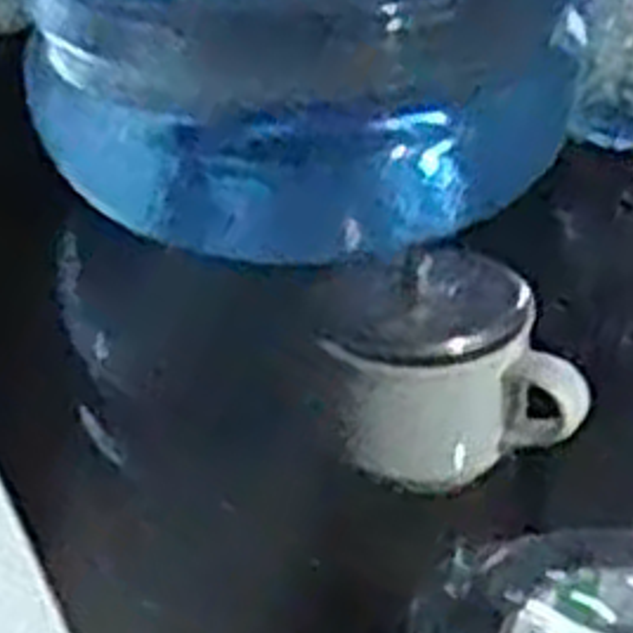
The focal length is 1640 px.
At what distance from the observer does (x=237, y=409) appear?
88.1cm

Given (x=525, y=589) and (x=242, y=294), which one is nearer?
(x=525, y=589)

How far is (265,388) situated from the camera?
0.883m

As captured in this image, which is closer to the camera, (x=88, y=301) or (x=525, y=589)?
(x=525, y=589)

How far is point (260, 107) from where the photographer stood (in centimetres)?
78.2

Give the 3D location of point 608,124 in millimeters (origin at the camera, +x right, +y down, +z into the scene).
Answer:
(146, -96, 832)

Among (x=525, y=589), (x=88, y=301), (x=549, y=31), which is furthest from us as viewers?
(x=88, y=301)

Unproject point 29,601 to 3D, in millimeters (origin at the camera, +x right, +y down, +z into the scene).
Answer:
(-62, 62, 352)

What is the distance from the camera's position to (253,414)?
34.77 inches

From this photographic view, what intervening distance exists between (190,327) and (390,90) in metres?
0.178

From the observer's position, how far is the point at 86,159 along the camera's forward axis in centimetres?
80.2

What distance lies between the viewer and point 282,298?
0.877 meters

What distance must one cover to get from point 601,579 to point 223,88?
1.195 feet

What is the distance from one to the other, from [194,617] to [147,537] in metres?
0.052

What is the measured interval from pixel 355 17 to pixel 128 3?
102mm

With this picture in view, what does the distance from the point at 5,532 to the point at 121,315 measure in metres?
0.509

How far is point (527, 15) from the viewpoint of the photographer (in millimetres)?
748

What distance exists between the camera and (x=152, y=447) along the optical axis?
34.39 inches

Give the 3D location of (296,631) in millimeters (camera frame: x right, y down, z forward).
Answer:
(-11, 173, 892)

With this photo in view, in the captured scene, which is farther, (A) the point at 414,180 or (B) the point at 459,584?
(A) the point at 414,180

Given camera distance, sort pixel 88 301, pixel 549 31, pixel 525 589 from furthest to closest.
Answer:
pixel 88 301
pixel 549 31
pixel 525 589

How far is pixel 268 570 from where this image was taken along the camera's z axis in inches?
35.02

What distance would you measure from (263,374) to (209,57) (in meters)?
0.190
